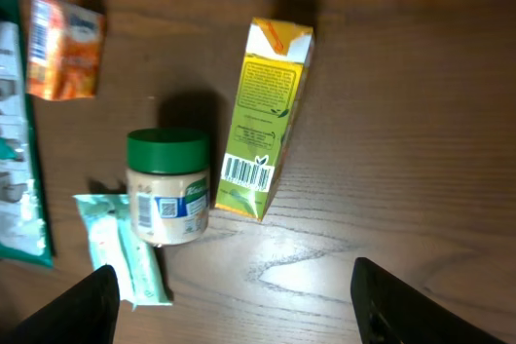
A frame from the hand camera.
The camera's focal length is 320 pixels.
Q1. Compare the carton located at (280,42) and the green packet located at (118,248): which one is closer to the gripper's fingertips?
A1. the carton

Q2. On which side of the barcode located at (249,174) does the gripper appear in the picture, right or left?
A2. left

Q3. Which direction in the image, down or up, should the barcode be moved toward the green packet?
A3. down

